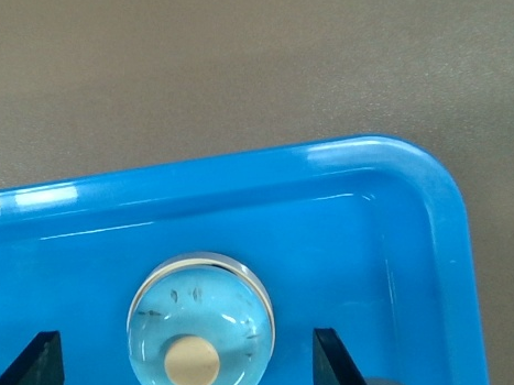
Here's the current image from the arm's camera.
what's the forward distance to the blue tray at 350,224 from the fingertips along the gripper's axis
0.030 m

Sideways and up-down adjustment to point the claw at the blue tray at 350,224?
right: 0.071 m and up: 0.037 m

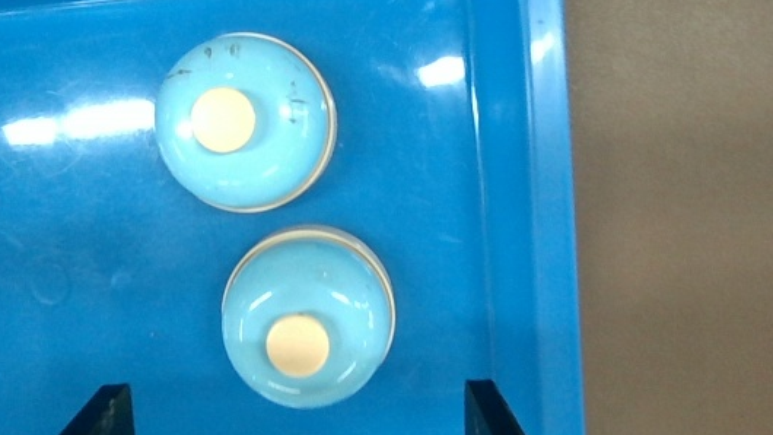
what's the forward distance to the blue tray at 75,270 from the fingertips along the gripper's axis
0.063 m

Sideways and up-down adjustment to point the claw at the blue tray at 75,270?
left: 0.092 m and up: 0.019 m

